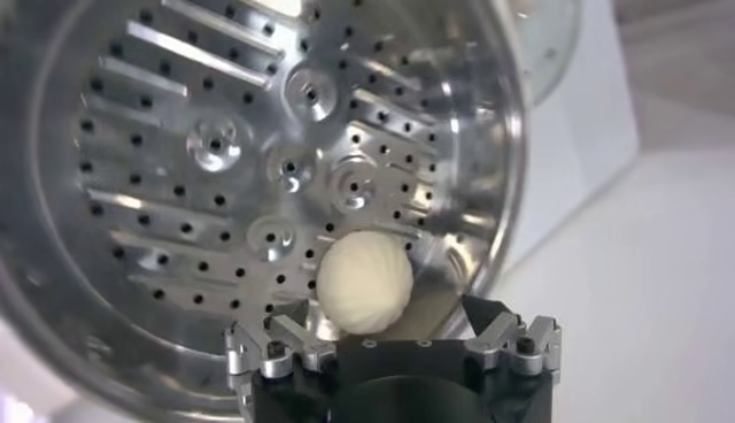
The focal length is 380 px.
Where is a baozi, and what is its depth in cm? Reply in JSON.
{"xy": [364, 282], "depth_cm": 27.4}
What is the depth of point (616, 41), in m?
0.60
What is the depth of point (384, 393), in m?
0.13
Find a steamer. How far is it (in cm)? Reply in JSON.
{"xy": [482, 138], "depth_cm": 28.5}
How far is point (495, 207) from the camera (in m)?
0.29
